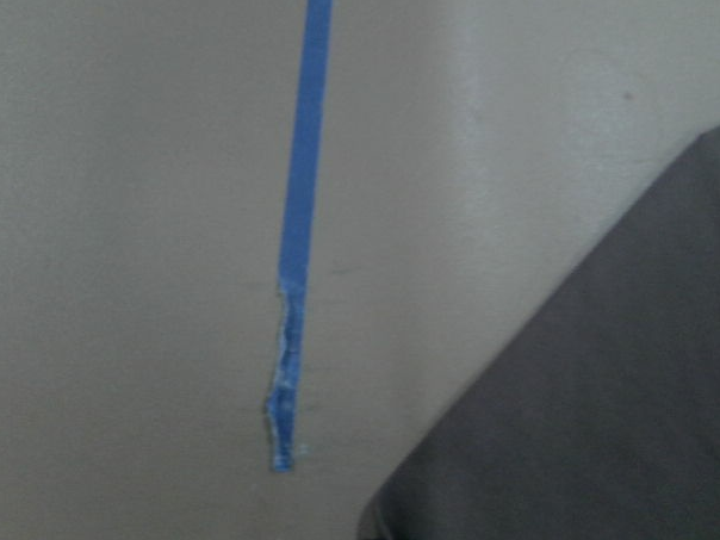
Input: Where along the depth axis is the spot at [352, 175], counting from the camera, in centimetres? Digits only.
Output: 19.7
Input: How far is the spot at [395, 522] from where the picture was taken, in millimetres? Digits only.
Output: 161
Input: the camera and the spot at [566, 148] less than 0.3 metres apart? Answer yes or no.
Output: Yes.
